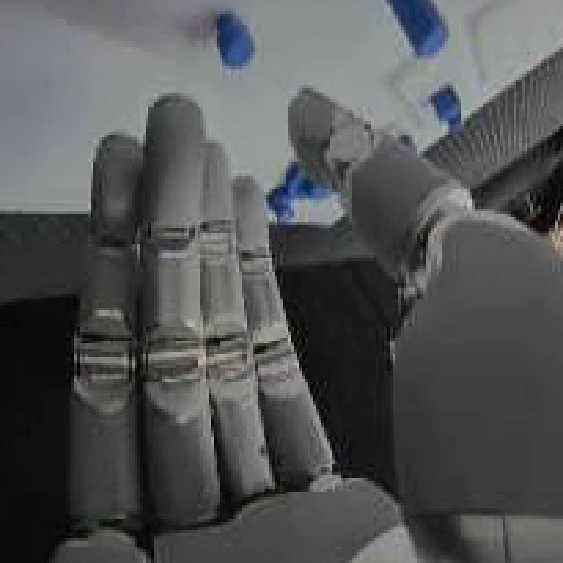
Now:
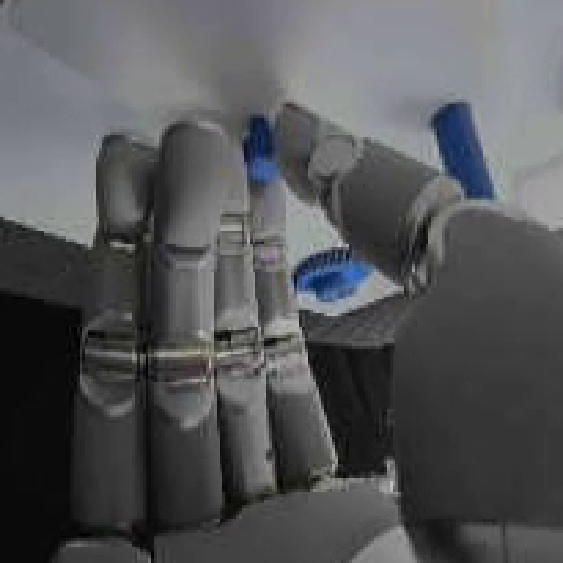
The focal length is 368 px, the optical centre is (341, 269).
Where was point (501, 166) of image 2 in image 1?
[451, 11]
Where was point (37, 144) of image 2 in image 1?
[33, 113]
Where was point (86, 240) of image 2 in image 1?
[90, 203]
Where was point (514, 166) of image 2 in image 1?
[465, 11]
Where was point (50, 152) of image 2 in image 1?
[46, 117]
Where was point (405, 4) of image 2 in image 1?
out of view
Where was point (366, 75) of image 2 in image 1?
out of view
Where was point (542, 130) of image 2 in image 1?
out of view
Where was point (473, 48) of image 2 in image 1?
out of view
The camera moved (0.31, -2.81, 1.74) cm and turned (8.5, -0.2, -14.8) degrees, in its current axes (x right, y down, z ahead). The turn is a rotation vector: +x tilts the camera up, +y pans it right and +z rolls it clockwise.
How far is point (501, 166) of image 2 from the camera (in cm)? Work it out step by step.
Same point in image 1: (451, 11)
Lens distortion: too large to triangulate
Depth ≈ 20.6 cm
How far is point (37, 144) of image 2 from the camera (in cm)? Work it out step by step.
Same point in image 1: (33, 113)
Lens distortion: too large to triangulate
Depth ≈ 11.1 cm
